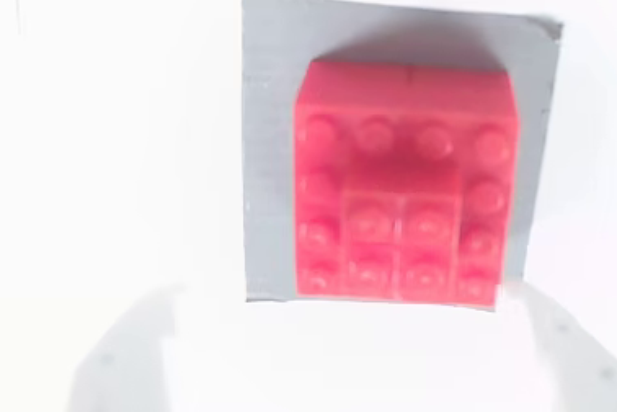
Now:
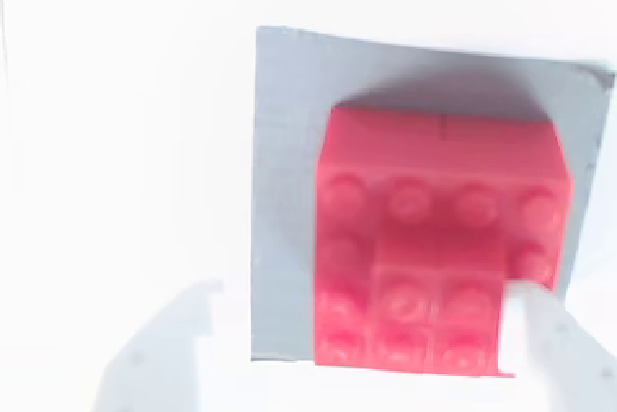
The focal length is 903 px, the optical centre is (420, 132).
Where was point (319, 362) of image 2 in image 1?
[301, 290]
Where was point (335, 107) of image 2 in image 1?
[313, 61]
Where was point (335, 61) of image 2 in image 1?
[312, 20]
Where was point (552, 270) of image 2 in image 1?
[505, 199]
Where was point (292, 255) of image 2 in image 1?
[279, 200]
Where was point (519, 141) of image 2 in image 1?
[476, 85]
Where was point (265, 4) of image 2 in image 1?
out of view
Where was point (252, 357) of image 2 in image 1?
[246, 297]
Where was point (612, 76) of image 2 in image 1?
[559, 26]
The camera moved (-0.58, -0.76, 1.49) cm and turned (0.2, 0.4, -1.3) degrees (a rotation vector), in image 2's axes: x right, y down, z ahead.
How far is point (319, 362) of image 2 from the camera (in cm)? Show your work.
Match in image 1: (301, 290)
Lens distortion: too large to triangulate
Depth by eye: about 12.0 cm
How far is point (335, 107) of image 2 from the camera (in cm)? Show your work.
Match in image 1: (313, 61)
Lens distortion: small
With the camera's turn undone = (313, 61) rotated by (-0.2, -0.4, 1.3) degrees = (308, 62)
Shift in y = 62 - 107 = -45 px
Pixels from centre = 62 - 132 = -70 px
Depth = (focal length * move down - pixels from centre * move ahead) / shift = (903 * (-0.76) - (-70) * 1.49) / (-45) = (-686.28 - (-104.3)) / (-45) = -581.98 / (-45) = 12.9 cm
